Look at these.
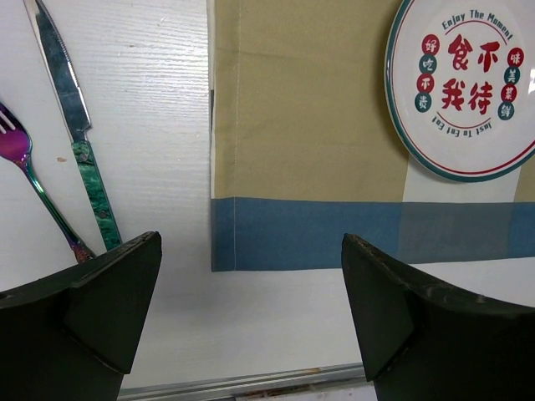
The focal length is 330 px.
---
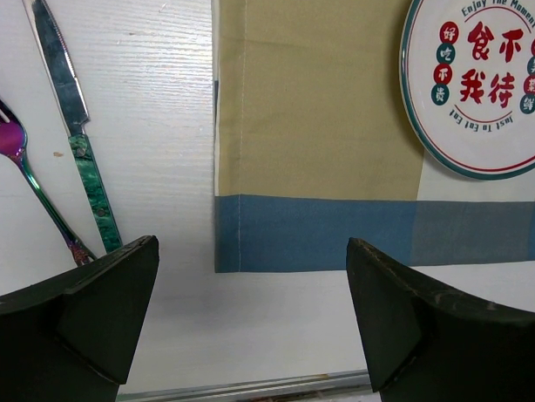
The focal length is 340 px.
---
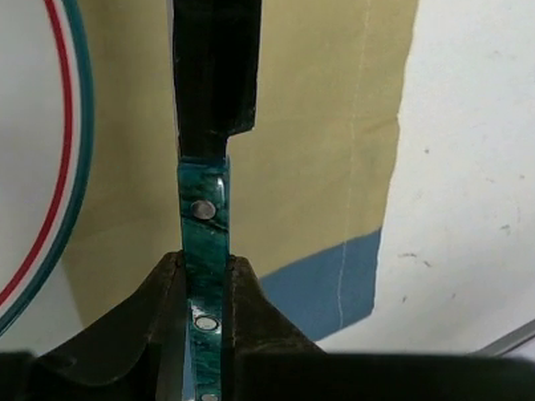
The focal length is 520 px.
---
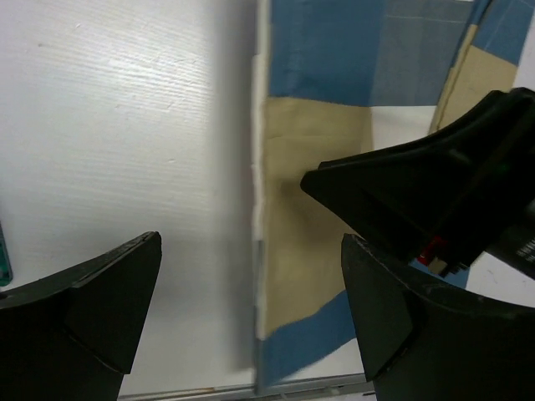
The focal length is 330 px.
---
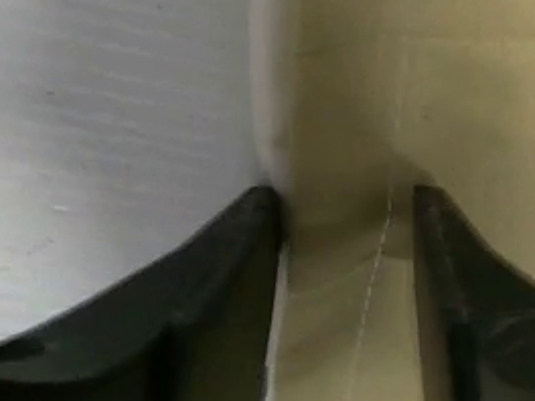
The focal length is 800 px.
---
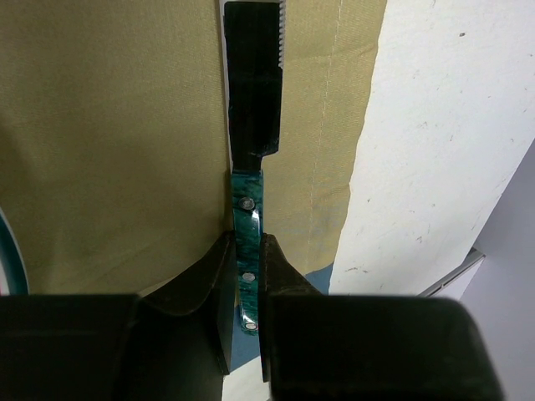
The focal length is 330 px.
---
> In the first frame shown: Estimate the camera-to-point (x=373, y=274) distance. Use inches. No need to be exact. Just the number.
4
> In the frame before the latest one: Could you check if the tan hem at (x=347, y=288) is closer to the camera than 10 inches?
yes
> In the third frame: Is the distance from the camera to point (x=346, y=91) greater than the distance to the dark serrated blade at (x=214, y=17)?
yes
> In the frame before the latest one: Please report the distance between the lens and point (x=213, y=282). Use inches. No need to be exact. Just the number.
4
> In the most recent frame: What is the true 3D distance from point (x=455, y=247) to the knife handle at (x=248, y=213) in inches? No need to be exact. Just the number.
13
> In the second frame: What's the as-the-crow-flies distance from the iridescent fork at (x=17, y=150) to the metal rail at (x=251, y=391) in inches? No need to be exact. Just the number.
11
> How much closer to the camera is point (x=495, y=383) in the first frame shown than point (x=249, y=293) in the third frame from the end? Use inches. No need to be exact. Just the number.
11
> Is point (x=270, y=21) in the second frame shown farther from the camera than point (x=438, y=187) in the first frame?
no
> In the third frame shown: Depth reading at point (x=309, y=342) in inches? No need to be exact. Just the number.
3
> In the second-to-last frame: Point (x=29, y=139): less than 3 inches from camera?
no
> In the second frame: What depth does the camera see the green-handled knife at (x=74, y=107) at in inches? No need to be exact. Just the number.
10
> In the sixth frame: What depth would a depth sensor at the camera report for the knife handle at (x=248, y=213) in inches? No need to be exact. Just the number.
5
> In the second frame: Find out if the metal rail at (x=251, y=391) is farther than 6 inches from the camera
yes
